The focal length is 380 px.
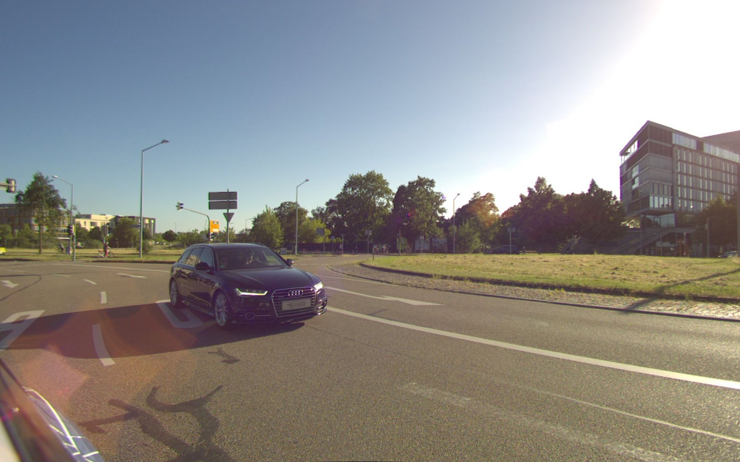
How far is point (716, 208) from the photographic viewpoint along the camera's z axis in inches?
2757

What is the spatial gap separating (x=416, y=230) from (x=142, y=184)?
2141 inches

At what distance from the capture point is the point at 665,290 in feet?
30.7

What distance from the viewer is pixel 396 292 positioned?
1119 cm

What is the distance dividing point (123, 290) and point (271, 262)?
746cm

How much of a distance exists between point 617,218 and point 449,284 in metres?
60.5

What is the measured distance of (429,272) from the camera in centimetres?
1615

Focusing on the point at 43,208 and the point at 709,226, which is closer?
the point at 43,208

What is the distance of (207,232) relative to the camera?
49818mm

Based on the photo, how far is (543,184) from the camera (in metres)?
65.8

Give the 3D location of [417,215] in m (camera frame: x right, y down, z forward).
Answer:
(10.52, -2.71, 75.11)

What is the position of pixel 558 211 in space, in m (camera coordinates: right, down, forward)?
(32.73, -2.99, 64.93)

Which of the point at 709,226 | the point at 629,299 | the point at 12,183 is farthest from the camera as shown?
the point at 709,226

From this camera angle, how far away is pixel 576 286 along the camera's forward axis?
34.6 feet

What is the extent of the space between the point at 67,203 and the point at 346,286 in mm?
59624

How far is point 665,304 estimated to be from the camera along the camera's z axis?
8359mm

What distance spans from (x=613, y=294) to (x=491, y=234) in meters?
59.1

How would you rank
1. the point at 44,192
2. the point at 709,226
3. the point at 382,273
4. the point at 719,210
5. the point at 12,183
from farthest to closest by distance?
1. the point at 719,210
2. the point at 709,226
3. the point at 44,192
4. the point at 12,183
5. the point at 382,273

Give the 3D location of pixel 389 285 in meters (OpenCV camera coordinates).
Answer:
(0.87, 1.85, 13.19)

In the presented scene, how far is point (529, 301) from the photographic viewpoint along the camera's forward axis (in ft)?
30.1

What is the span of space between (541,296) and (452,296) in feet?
7.09

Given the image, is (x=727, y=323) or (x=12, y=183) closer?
(x=727, y=323)

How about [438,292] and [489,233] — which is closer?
[438,292]
